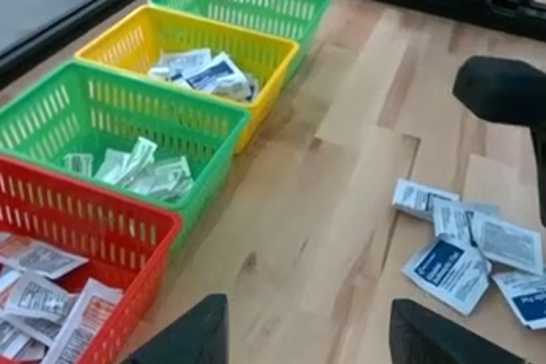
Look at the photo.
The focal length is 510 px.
Is the yellow bin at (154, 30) left or right of the gripper, and by how much, in cm? Number only. Use signs: + is right.
-11.7
Looking at this wrist-camera photo, should the end effector go up or down to be pointed right at the yellow bin?
up
what's the forward distance to the yellow bin from the fingertips along the approach axis
Answer in cm. Number only.
40.7
